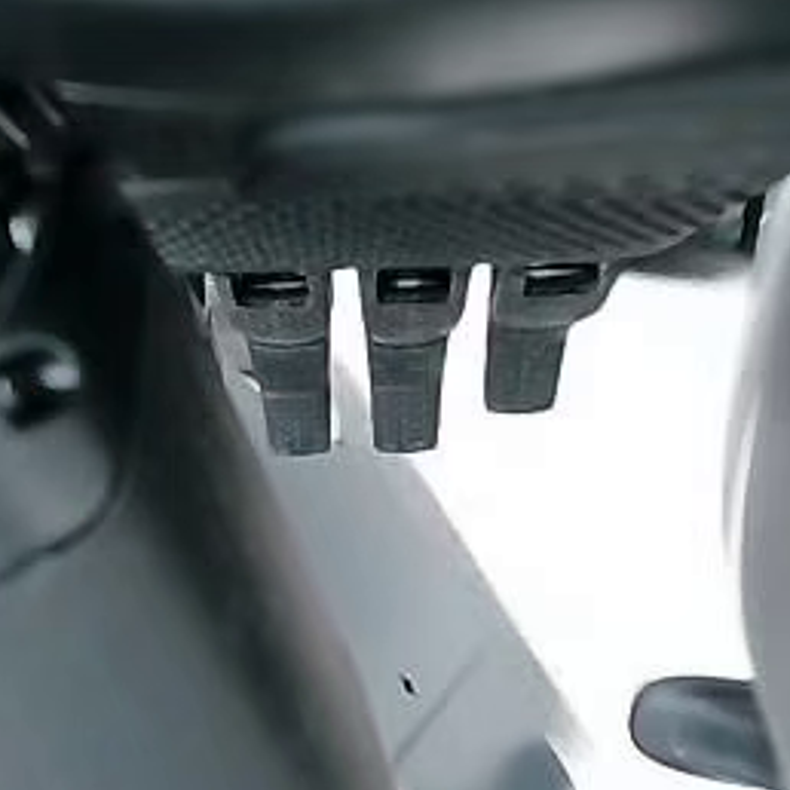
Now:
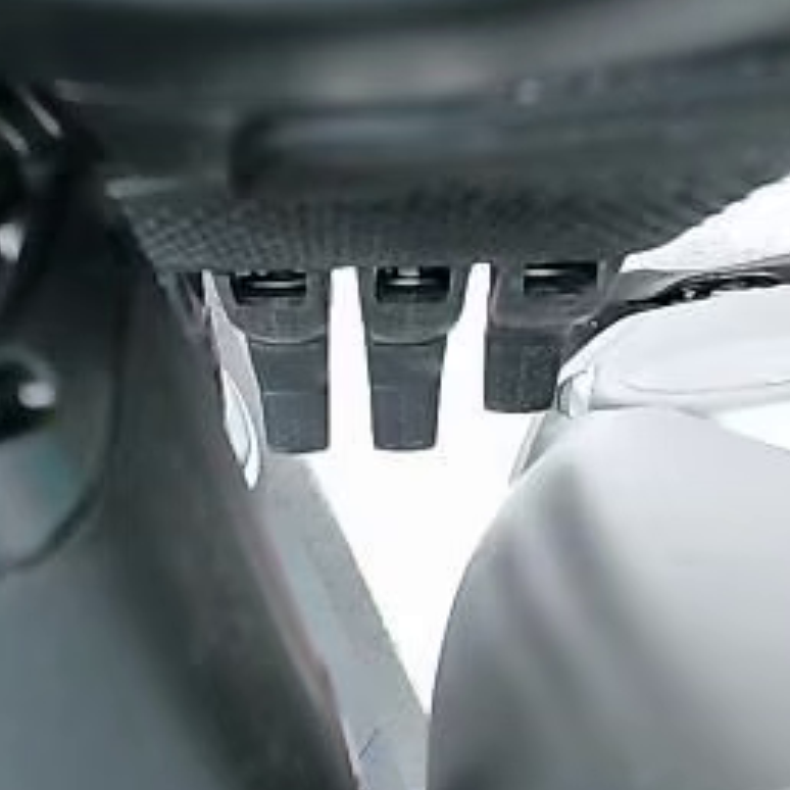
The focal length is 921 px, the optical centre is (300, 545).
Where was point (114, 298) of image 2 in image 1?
on the gripper
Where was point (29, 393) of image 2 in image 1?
moved
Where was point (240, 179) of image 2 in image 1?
on the gripper
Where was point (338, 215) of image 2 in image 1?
on the gripper
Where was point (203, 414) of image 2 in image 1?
on the gripper
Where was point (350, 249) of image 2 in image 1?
on the gripper
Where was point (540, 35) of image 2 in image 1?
on the gripper
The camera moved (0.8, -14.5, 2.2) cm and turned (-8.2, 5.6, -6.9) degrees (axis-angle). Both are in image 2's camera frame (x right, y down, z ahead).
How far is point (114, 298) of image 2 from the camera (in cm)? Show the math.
In image 1: it moves with the camera, so can't triangulate
Estimated depth ≈ 6.2 cm
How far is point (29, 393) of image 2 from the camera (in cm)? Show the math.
In image 1: it moved, so can't triangulate
Estimated depth ≈ 5.8 cm
